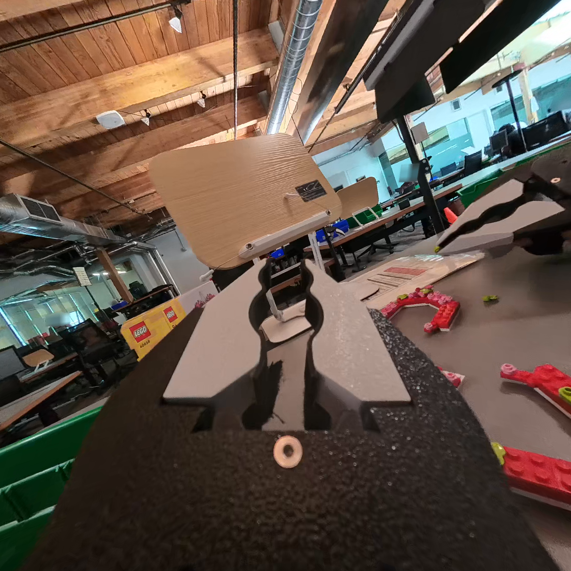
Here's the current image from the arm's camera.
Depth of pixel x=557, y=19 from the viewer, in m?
4.08 metres.

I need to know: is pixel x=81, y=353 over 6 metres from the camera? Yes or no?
No.

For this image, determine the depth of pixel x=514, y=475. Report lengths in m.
0.11 metres.

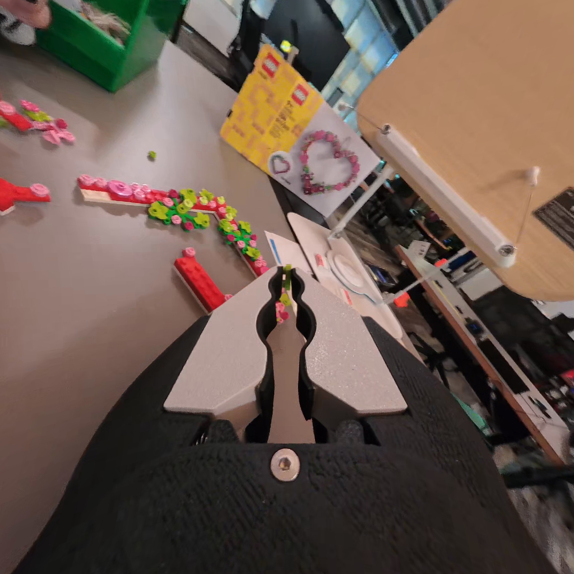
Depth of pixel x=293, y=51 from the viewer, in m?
2.77 metres.

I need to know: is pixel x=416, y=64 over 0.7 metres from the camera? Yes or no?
No.

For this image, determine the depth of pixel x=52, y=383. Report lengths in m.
0.11 metres.

